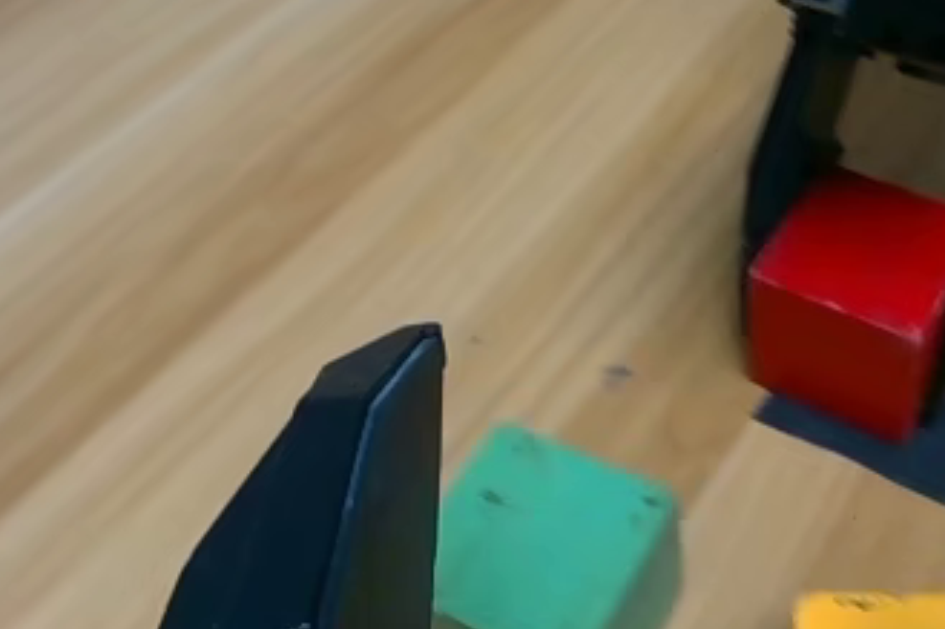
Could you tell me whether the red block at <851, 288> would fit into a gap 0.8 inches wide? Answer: No
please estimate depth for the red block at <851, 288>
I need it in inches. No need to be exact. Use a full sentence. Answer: By my estimate, the red block at <851, 288> is 10 inches from the camera.
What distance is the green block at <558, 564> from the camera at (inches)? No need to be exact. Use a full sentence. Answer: The green block at <558, 564> lies at roughly 8 inches from the camera.
